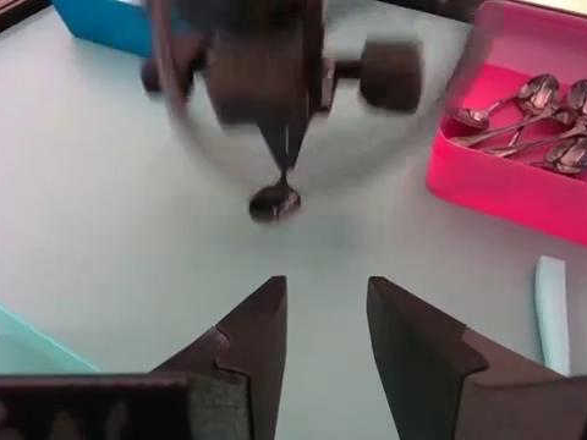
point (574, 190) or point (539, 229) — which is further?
point (539, 229)

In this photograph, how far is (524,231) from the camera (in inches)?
13.08

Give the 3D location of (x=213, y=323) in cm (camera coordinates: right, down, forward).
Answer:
(-5.7, 7.3, 27.9)

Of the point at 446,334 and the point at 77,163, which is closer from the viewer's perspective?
the point at 446,334

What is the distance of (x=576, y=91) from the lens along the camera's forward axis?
0.419 metres

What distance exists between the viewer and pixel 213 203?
34.2cm

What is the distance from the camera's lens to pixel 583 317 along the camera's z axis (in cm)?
28.7

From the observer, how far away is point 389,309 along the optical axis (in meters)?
0.085

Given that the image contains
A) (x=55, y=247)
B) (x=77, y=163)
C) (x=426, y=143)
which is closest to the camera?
(x=55, y=247)

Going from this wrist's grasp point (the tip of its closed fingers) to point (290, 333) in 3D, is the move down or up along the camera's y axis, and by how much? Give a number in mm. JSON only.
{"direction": "down", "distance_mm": 59}

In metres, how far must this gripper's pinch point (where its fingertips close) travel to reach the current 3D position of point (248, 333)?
0.042

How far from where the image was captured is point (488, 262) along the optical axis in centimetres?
31.5

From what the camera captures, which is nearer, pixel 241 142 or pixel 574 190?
pixel 574 190

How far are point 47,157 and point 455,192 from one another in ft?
1.219

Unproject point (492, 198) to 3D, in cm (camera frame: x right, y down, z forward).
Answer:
(16.3, -1.8, 32.5)

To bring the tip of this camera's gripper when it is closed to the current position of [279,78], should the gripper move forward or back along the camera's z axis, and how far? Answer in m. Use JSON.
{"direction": "forward", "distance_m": 0.090}

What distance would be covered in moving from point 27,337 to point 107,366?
0.058m

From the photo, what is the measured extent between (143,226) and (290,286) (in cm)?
13.2

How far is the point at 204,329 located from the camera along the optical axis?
10.86 inches

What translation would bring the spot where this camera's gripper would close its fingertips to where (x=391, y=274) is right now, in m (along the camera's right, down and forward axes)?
(0.066, 0.022, 0.197)

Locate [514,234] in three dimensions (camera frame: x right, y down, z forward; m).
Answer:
(0.185, 0.012, 0.331)

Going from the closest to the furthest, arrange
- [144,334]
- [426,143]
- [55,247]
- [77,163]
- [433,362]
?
[433,362]
[144,334]
[55,247]
[77,163]
[426,143]

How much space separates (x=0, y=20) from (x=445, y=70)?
549mm

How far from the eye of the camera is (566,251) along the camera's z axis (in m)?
0.321

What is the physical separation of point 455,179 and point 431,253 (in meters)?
0.065

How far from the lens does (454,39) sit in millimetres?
505

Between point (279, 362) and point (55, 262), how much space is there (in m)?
0.281
